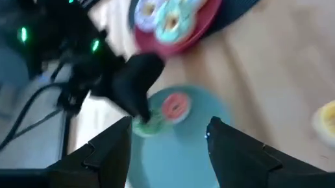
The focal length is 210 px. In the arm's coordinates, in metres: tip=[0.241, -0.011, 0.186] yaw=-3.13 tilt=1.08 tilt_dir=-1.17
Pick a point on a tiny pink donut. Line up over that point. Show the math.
Tiny pink donut: at (174, 106)
Going straight down, the gripper lands at: (261, 186)
Gap right in the image ≈ -0.091 m
Gap up in the image ≈ 0.124 m
Image right, in the arm's axes = (cos(yaw), sin(yaw)) = (cos(-3.13), sin(-3.13)) = (-1.000, -0.012)
Image up, in the arm's axes = (-sin(yaw), cos(yaw)) = (0.012, -1.000)
Move = gap right × image right + gap up × image up = -0.091 × (-1.000, -0.012) + 0.124 × (0.012, -1.000) = (0.092, -0.123) m
Target = tip + move = (0.241, -0.011) + (0.092, -0.123) = (0.333, -0.134) m
Length of the move = √(0.092² + (-0.123)²) = 0.154 m
Lined up to begin with (within 0.02 m)? 0.154 ≥ 0.02, so no
